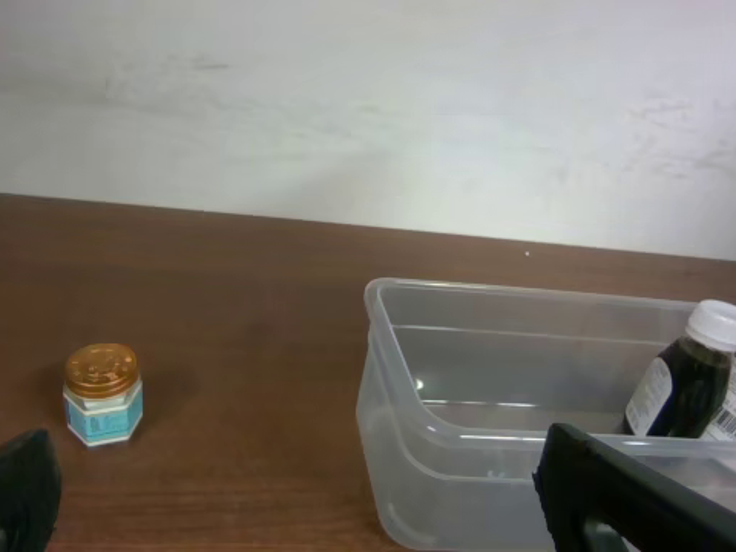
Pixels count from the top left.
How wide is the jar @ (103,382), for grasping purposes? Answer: 4.2 centimeters
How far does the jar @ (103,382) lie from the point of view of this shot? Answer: 27.5 centimeters
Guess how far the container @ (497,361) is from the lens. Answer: 35.0 centimeters
